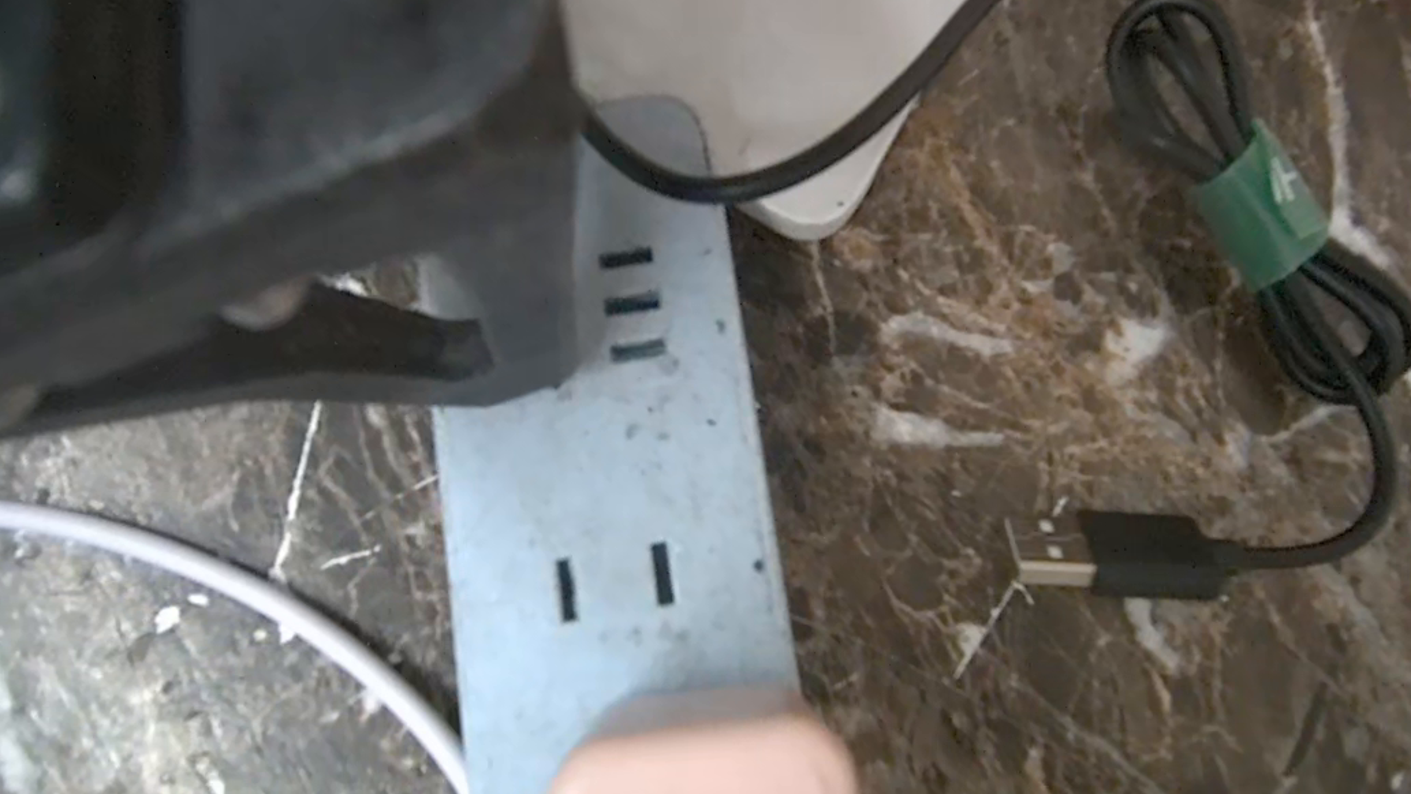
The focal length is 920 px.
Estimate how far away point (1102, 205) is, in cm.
17.1
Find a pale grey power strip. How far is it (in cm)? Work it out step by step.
Pixel: (618, 591)
Opposite edges: (448, 565), (773, 535)
Span in pixels = sqrt((773 - 448)^2 + (565 - 535)^2) = 326 px
True span: about 4.3 cm
Distance = focal length * true span / span in pixels = 920 * 4.3 / 326 = 12.1 cm
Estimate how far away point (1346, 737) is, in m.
0.16
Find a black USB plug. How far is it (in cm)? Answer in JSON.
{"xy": [1128, 556], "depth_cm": 15.1}
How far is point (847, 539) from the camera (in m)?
0.16
